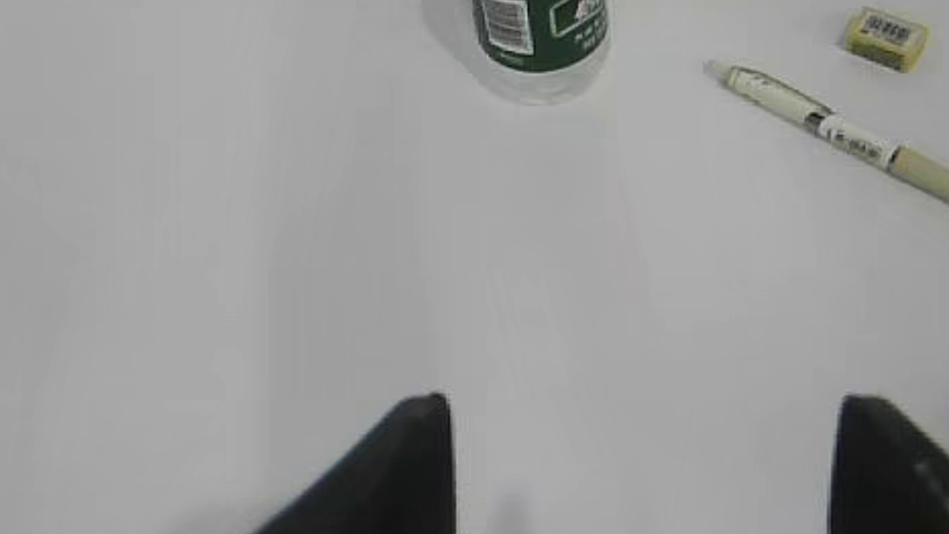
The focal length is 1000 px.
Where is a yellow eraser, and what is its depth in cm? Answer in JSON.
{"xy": [882, 37], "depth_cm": 45.6}
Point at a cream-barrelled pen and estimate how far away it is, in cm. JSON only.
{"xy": [905, 164], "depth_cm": 42.0}
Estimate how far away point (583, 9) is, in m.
0.415
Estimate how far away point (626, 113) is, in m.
0.450
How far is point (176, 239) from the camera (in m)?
0.420
